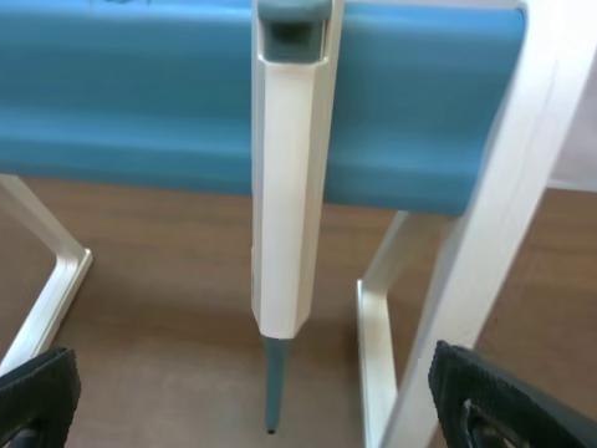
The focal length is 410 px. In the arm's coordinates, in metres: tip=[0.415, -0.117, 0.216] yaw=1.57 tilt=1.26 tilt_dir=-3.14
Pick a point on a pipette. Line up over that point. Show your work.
Pipette: at (289, 174)
Going straight down, the gripper lands: below the image
Offset right in the image: about 0.009 m
Offset up in the image: about 0.058 m
Image right, in the arm's axes = (cos(yaw), sin(yaw)) = (cos(1.57), sin(1.57)) = (0.001, 1.000)
Image up, in the arm's axes = (-sin(yaw), cos(yaw)) = (-1.000, 0.001)
Move = offset right * image right + offset up * image up = 0.009 * (0.001, 1.000) + 0.058 * (-1.000, 0.001) = (-0.058, 0.009) m
Goal = tip + move = (0.415, -0.117) + (-0.058, 0.009) = (0.357, -0.108) m
Length of the move = sqrt((-0.058)^2 + 0.009^2) = 0.059 m
Lined up already (within 0.02 m)? 0.059 >= 0.02, so no
